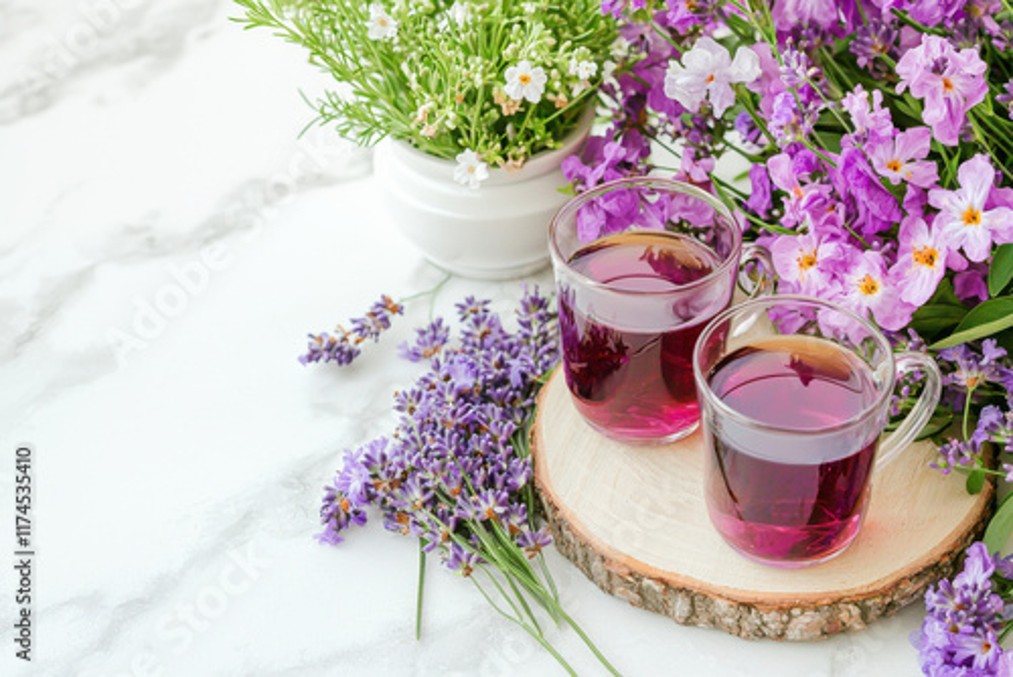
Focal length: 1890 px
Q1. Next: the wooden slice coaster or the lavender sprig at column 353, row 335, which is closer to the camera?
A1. The wooden slice coaster, by the look of it.

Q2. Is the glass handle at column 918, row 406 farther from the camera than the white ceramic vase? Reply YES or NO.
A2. NO

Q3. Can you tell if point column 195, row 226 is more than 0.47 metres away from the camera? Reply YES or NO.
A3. YES

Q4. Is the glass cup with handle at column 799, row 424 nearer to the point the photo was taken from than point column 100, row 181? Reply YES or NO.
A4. YES

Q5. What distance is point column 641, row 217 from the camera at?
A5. Its depth is about 0.898 metres.

